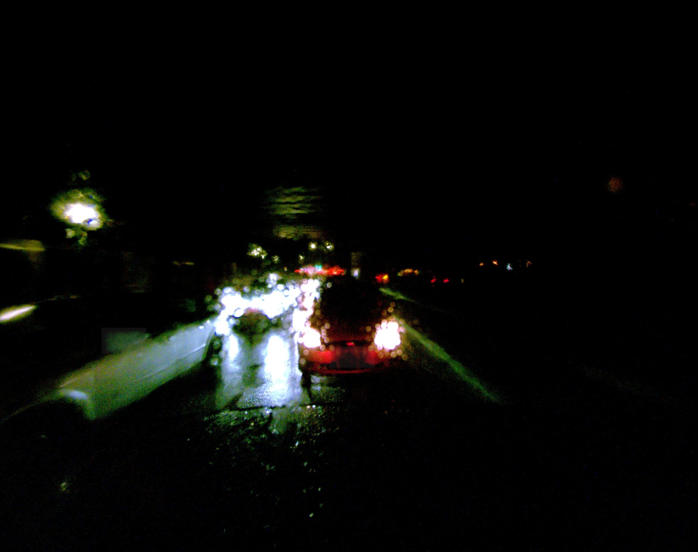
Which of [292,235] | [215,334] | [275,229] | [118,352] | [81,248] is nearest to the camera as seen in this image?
[118,352]

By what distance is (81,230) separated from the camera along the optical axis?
486cm

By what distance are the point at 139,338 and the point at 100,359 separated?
372 millimetres

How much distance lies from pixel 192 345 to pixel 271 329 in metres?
4.46

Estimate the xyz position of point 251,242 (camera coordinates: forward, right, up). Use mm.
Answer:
(23693, -9531, 3517)

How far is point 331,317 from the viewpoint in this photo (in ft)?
16.9

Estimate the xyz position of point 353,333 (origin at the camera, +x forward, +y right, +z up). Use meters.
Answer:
(3.82, 0.05, -0.84)

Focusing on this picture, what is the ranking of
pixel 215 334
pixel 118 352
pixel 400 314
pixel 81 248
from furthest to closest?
pixel 400 314 → pixel 81 248 → pixel 215 334 → pixel 118 352

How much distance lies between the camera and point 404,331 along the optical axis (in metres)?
6.86

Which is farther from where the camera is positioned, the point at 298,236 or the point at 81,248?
the point at 298,236

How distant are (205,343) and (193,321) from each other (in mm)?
405

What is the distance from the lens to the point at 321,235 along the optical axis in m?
20.5

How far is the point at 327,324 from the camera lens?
13.1 feet

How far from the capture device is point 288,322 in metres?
9.21

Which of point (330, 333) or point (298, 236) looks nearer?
point (330, 333)

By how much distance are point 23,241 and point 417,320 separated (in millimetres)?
8739

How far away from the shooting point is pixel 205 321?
14.1ft

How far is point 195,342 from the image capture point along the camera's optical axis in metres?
3.82

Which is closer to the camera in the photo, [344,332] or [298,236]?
[344,332]

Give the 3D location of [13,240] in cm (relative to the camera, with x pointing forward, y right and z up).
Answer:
(366, -502, 56)

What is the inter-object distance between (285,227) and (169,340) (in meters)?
14.3

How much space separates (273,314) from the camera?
8.44 meters

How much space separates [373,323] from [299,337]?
1255 millimetres
